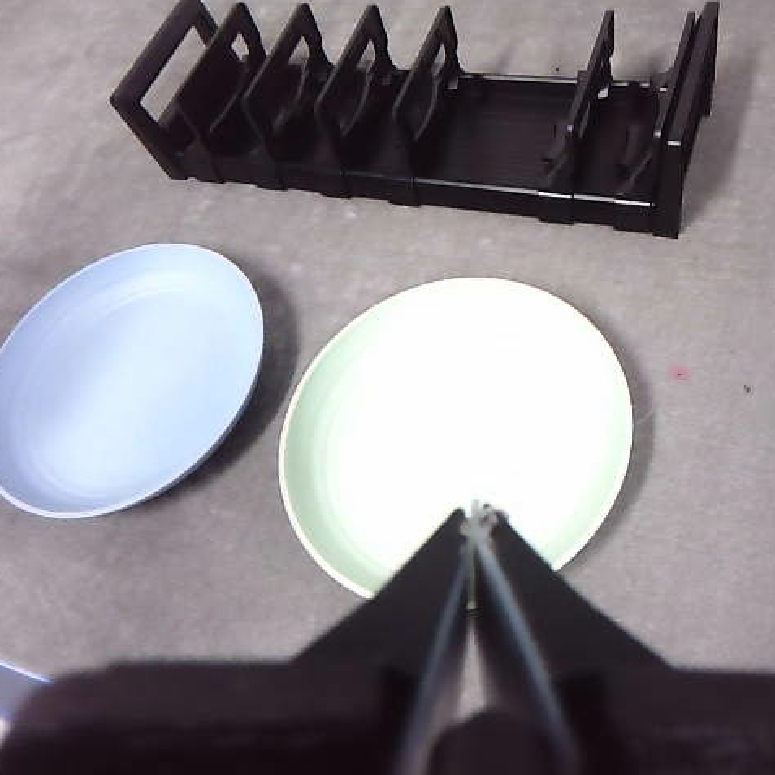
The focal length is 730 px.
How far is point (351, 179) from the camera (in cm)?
51.9
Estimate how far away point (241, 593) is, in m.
0.411
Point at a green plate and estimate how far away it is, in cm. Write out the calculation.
Pixel: (457, 426)
Edge pixels: (279, 458), (630, 404)
Size in the image = √((630 - 279)² + (458 - 404)²) = 355 px
Physical size ≈ 20.4 cm
Depth = focal length · physical size / size in the image = 730 · 20.4 / 355 = 41.9 cm
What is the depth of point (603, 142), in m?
0.498
